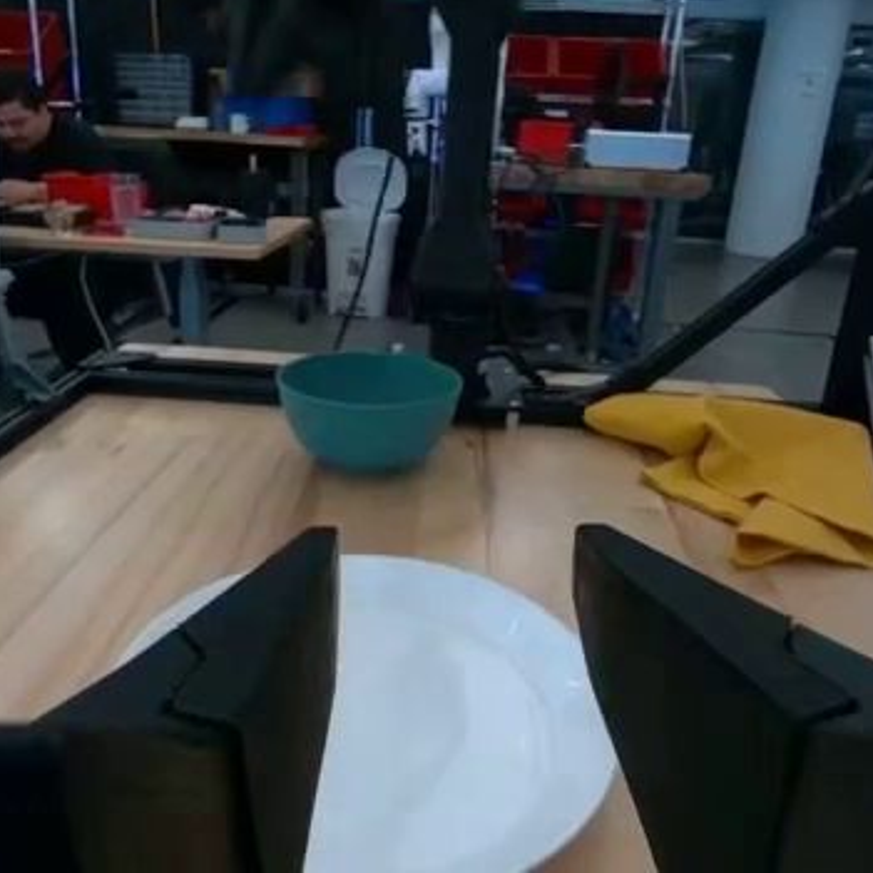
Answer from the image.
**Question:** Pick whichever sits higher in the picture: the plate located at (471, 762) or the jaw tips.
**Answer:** The jaw tips

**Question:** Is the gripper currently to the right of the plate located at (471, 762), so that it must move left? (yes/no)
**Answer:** No

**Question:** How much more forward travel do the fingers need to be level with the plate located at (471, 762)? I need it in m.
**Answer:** Around 0.19 meters

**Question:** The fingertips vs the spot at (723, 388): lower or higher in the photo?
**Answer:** Lower

